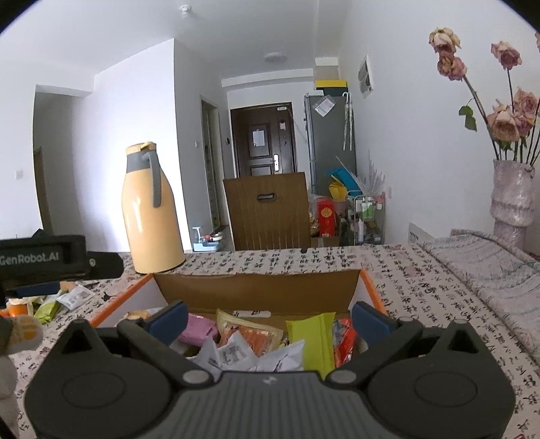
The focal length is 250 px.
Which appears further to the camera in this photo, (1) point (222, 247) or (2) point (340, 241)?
(1) point (222, 247)

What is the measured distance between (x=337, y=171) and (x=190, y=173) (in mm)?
1743

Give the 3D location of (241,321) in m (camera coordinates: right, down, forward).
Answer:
(-0.039, 0.102, 0.321)

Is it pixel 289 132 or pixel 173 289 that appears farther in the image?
pixel 289 132

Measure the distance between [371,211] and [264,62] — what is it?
3211mm

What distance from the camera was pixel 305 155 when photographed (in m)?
4.53

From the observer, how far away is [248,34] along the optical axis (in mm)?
2330

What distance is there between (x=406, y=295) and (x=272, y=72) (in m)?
4.66

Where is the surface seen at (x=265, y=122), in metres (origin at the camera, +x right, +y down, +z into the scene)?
(-0.120, -2.351, 4.452)

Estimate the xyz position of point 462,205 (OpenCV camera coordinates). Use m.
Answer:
(0.777, -0.155, 0.797)

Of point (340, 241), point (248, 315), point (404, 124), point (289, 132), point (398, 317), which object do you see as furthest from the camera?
point (289, 132)

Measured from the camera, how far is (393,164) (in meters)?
1.59

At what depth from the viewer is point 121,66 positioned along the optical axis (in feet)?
7.28

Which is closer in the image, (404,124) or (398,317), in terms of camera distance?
(398,317)

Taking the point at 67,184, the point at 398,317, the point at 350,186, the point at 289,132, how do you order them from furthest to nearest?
the point at 289,132
the point at 67,184
the point at 350,186
the point at 398,317

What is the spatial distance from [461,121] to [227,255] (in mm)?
1003

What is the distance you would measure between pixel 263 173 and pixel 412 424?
4.96 meters

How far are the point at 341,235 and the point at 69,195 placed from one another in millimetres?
3809

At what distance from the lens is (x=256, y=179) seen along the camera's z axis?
1173 millimetres

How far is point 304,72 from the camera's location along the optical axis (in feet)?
12.18

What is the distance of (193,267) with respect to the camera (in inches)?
22.72

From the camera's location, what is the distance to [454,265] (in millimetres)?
414

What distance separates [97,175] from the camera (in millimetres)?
2715
